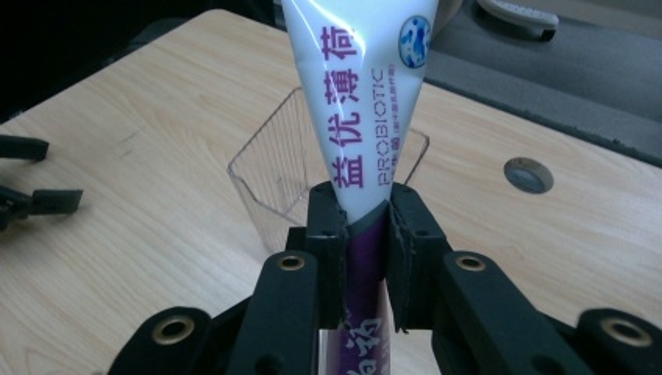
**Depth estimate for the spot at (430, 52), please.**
~149.1 cm.

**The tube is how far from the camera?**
~7.7 cm.

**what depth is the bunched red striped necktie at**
Bunched red striped necktie not visible.

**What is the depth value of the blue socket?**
No blue socket in this image.

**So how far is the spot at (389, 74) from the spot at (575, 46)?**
~189.9 cm.

